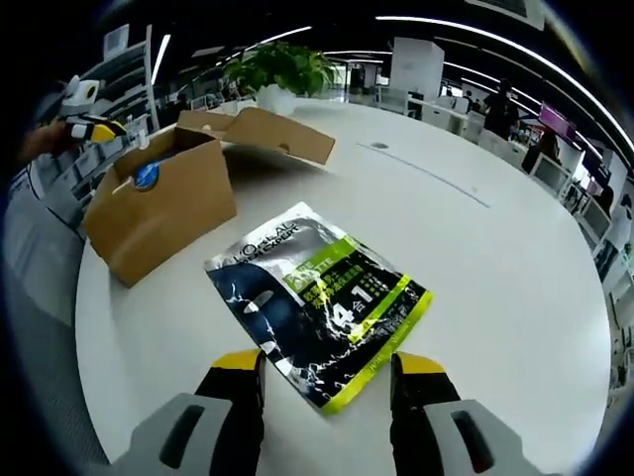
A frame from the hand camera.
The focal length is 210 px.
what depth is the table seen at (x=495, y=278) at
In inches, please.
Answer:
6.6 inches.
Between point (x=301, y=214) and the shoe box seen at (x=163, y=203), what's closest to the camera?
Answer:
The shoe box seen at (x=163, y=203).
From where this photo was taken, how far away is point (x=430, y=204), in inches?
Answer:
9.8 inches.
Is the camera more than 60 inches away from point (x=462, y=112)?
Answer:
Yes.
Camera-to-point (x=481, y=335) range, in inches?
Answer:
5.0 inches.
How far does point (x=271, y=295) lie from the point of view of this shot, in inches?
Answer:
5.9 inches.
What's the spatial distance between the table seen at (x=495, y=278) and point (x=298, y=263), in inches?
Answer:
8.0 inches.
